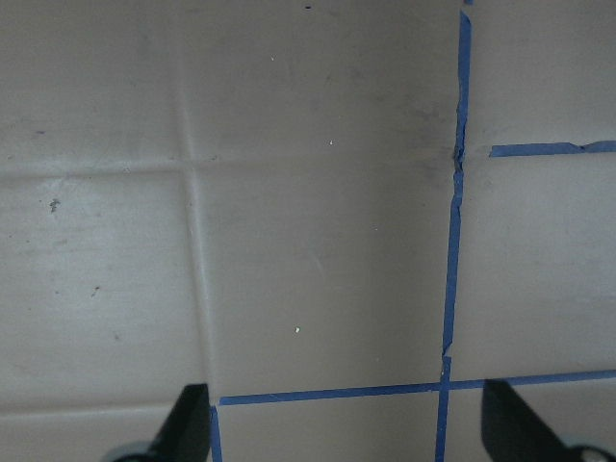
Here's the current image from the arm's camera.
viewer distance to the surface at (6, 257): 40cm.
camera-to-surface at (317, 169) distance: 39cm.
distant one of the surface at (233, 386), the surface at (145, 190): The surface at (233, 386).
